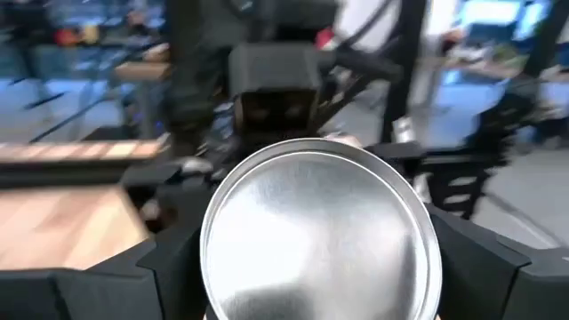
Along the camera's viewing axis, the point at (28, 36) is 3071 mm out.
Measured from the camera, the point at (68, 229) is 371 mm away.
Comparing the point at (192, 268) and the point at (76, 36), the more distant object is the point at (76, 36).
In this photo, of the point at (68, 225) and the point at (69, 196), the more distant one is the point at (69, 196).
